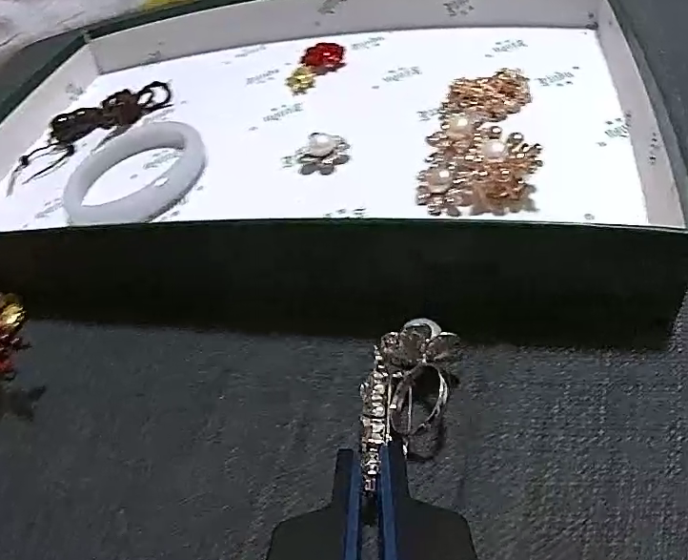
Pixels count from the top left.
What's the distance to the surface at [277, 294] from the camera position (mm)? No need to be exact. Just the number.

171

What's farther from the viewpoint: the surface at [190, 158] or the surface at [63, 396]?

surface at [190, 158]

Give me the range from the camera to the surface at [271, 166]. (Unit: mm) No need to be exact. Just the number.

231

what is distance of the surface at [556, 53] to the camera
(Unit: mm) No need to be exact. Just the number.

257

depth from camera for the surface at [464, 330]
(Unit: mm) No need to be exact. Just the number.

158

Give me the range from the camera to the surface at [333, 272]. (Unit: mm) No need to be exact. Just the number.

158

